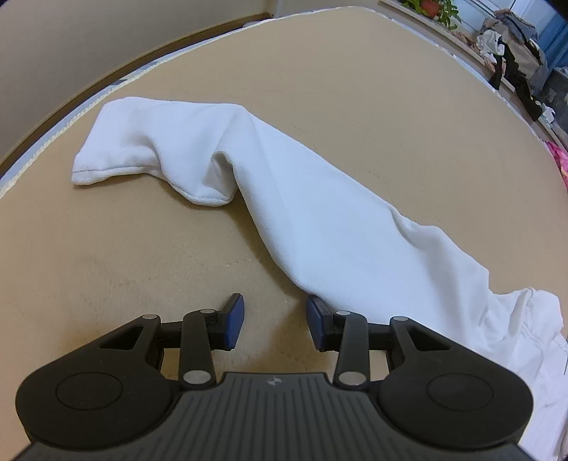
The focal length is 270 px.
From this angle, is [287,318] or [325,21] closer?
[287,318]

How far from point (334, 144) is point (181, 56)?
21.8cm

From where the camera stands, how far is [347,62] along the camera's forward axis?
330 mm

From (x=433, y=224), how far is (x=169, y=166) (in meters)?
0.22

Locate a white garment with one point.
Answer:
(312,198)

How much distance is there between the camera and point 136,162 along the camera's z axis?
0.16m

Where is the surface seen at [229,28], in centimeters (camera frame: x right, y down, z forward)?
(-29.9, -129.9, 126.2)

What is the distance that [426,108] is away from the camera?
32.7 cm

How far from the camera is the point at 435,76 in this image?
44.0 centimetres

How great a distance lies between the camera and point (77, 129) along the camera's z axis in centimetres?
17.7

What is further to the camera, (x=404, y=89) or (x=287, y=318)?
(x=404, y=89)

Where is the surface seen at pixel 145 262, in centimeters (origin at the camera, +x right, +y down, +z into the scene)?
(-7.9, 1.5, 14.5)

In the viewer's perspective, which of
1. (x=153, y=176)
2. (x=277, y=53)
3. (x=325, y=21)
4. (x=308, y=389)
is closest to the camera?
(x=308, y=389)

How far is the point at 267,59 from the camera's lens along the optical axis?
0.920ft

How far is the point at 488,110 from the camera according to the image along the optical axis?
1.574 feet

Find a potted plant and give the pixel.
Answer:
[431,7]

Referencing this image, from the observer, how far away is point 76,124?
180mm

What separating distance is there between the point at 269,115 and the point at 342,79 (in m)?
0.15

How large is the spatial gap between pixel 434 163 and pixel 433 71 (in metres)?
0.41
